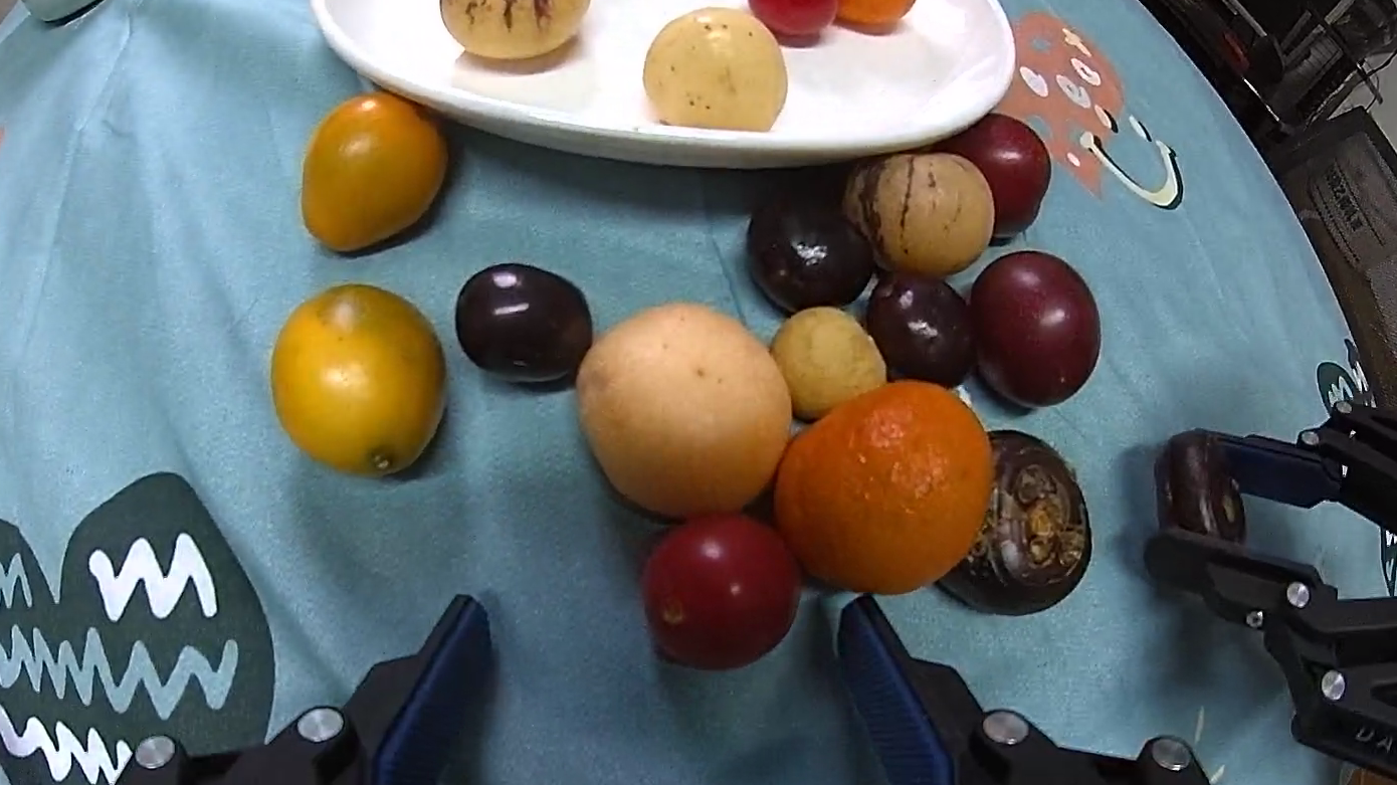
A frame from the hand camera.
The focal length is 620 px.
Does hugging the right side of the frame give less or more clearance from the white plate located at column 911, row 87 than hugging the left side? less
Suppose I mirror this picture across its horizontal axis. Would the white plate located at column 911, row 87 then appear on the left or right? right
